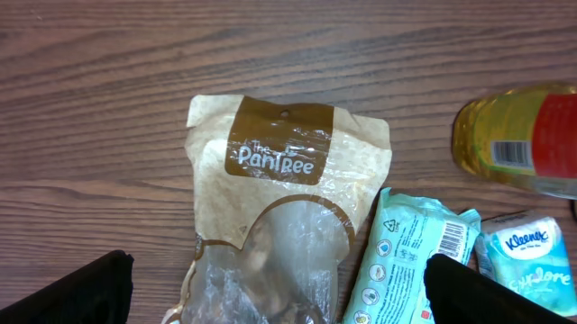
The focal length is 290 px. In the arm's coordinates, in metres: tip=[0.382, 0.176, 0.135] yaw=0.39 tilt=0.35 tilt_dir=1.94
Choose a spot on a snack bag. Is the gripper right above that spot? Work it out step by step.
Snack bag: pixel (291, 160)
Going straight down, the gripper lands at: (285, 196)
Error right in the picture: about 0.004 m
Error up in the picture: about 0.026 m
Picture right, in the arm's axes = (cos(yaw), sin(yaw)) = (cos(0.39), sin(0.39)) = (0.925, 0.380)
Picture up, in the arm's axes = (-sin(yaw), cos(yaw)) = (-0.380, 0.925)
Move = error right * picture right + error up * picture up = 0.004 * (0.925, 0.380) + 0.026 * (-0.380, 0.925) = (-0.006, 0.026) m
Target = tip + move = (0.382, 0.176) + (-0.006, 0.026) = (0.376, 0.202) m
Distance to move = sqrt((-0.006)^2 + 0.026^2) = 0.027 m
Lined up (within 0.02 m)? 0.027 >= 0.02, so no
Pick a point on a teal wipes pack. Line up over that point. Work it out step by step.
Teal wipes pack: pixel (419, 229)
Going straight down, the gripper lands at: (285, 196)
Error right in the picture: about 0.100 m
Error up in the picture: about -0.025 m
Picture right, in the arm's axes = (cos(yaw), sin(yaw)) = (cos(0.39), sin(0.39)) = (0.925, 0.380)
Picture up, in the arm's axes = (-sin(yaw), cos(yaw)) = (-0.380, 0.925)
Move = error right * picture right + error up * picture up = 0.100 * (0.925, 0.380) + (-0.025) * (-0.380, 0.925) = (0.102, 0.015) m
Target = tip + move = (0.382, 0.176) + (0.102, 0.015) = (0.484, 0.191) m
Distance to move = sqrt(0.102^2 + 0.015^2) = 0.103 m
Lined up before the move (within 0.02 m)? 0.103 >= 0.02, so no
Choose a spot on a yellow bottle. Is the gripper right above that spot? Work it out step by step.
Yellow bottle: pixel (516, 125)
Going straight down, the gripper lands at: (285, 196)
Error right in the picture: about 0.132 m
Error up in the picture: about 0.050 m
Picture right, in the arm's axes = (cos(yaw), sin(yaw)) = (cos(0.39), sin(0.39)) = (0.925, 0.380)
Picture up, in the arm's axes = (-sin(yaw), cos(yaw)) = (-0.380, 0.925)
Move = error right * picture right + error up * picture up = 0.132 * (0.925, 0.380) + 0.050 * (-0.380, 0.925) = (0.103, 0.096) m
Target = tip + move = (0.382, 0.176) + (0.103, 0.096) = (0.485, 0.272) m
Distance to move = sqrt(0.103^2 + 0.096^2) = 0.141 m
Lined up (within 0.02 m)? 0.141 >= 0.02, so no
